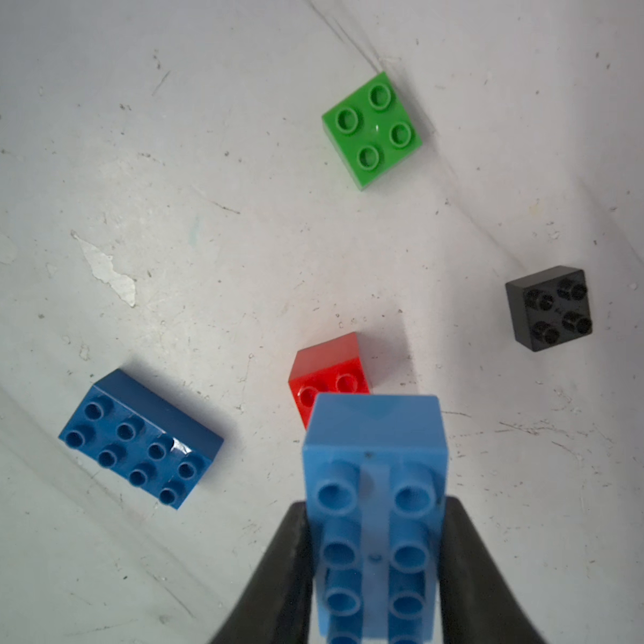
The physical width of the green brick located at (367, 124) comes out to 33 millimeters.
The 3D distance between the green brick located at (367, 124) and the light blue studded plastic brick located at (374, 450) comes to 128 millimeters.
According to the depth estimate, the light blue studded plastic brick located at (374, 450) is 73 millimeters from the camera.
